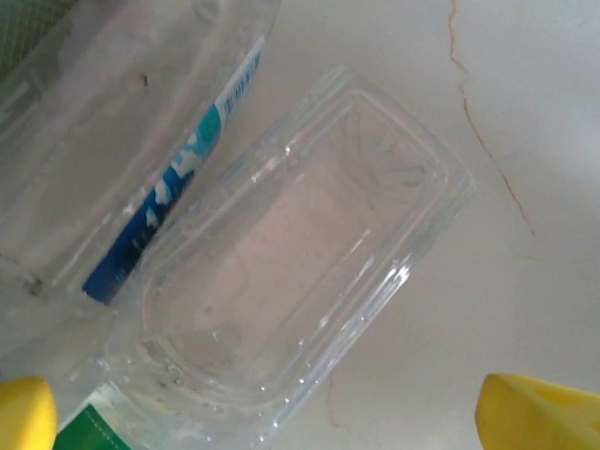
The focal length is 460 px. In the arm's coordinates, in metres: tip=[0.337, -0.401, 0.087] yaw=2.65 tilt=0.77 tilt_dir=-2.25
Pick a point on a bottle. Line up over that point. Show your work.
Bottle: pixel (20, 217)
Where the gripper would land: (252, 396)
Error right in the picture: about -0.057 m
Error up in the picture: about 0.041 m
Picture right, in the arm's axes = (cos(yaw), sin(yaw)) = (cos(2.65), sin(2.65)) = (-0.882, 0.472)
Picture up, in the arm's axes = (-sin(yaw), cos(yaw)) = (-0.472, -0.882)
Move = error right * picture right + error up * picture up = -0.057 * (-0.882, 0.472) + 0.041 * (-0.472, -0.882) = (0.031, -0.063) m
New position = tip + move = (0.337, -0.401) + (0.031, -0.063) = (0.368, -0.464) m
Distance to move = sqrt(0.031^2 + (-0.063)^2) = 0.070 m
Already lined up (within 0.02 m)? 0.070 >= 0.02, so no
